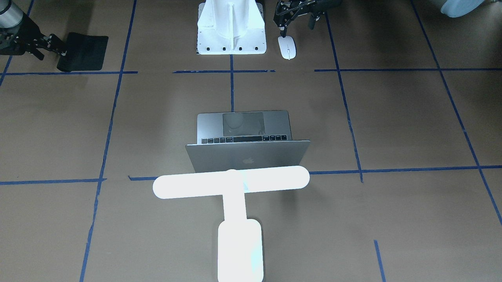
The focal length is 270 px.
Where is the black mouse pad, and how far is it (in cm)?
(80, 52), 100.2 cm
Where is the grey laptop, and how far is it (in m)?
(231, 140), 0.873 m
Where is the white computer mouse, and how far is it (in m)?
(287, 44), 1.027 m
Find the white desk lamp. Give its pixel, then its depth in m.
(240, 252), 0.427 m
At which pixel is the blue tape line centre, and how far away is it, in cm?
(232, 88), 96.5 cm
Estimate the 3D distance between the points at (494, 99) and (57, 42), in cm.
151.4
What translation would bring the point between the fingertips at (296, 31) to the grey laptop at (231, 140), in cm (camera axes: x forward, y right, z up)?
9.7, -19.4, -31.1
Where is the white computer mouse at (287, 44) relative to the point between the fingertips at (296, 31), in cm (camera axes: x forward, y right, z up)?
25.1, 0.6, 5.2
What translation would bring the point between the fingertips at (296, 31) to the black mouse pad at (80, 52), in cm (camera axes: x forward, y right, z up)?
22.5, -76.1, 1.5
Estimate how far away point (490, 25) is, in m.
1.159
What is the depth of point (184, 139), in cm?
88.2
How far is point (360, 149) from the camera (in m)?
0.889
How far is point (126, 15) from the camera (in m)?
1.083
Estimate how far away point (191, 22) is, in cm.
108.6
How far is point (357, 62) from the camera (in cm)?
104.3
